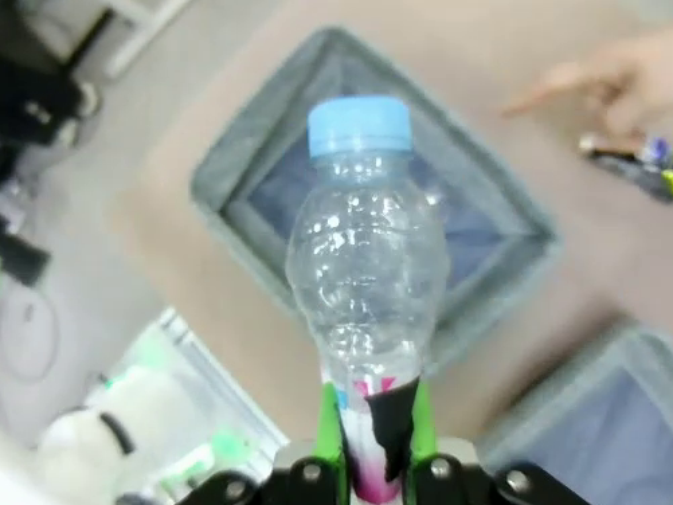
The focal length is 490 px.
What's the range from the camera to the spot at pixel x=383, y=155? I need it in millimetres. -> Maybe 138 millimetres.
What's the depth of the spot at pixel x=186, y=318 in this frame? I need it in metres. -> It's about 0.528 metres away.
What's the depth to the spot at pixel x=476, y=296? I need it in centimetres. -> The spot at pixel x=476, y=296 sits about 44.8 centimetres away.
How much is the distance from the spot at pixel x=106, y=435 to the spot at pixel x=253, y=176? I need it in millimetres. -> Straight line: 319 millimetres.
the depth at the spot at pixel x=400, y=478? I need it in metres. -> The depth is 0.124 metres.
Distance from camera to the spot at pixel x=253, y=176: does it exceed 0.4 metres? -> Yep
